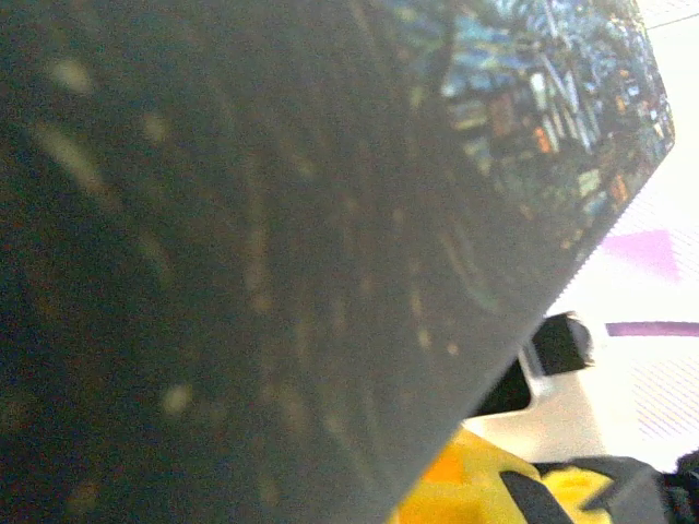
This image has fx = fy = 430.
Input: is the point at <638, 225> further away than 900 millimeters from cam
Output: No
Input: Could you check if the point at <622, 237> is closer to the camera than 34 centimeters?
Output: No
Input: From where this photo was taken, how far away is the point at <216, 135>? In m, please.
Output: 0.039 meters
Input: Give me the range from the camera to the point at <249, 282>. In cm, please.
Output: 4.0 centimeters
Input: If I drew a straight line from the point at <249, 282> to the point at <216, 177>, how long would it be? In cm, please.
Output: 1.0 centimeters
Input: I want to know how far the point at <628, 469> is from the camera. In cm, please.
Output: 11.7 centimeters
